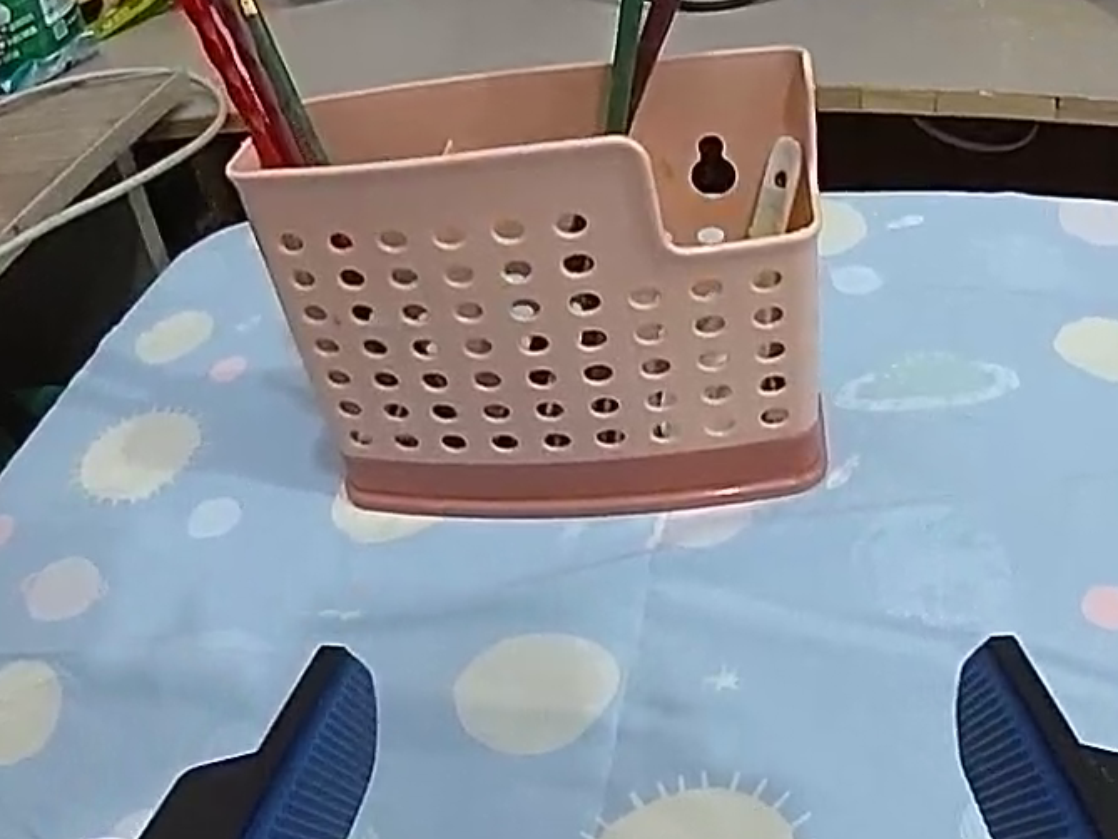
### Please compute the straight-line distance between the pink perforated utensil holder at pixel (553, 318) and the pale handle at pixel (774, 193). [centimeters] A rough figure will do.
9 centimeters.

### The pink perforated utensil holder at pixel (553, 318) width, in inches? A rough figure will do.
7 inches.

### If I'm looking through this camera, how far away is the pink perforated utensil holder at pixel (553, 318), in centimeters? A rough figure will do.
32 centimeters.

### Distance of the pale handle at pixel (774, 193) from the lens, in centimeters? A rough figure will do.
35 centimeters.

